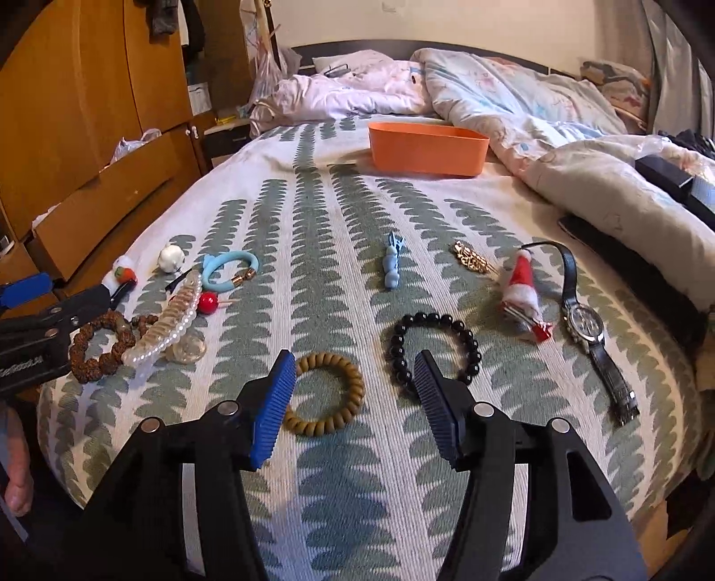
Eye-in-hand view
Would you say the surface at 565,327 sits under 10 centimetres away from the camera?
no
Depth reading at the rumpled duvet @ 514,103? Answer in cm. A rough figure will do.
85
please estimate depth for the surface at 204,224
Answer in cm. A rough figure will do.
37
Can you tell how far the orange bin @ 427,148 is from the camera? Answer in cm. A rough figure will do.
37
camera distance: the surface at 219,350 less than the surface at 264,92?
yes
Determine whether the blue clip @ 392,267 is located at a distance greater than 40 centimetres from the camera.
no
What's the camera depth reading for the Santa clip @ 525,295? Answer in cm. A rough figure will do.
17
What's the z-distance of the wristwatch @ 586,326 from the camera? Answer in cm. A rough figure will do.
16
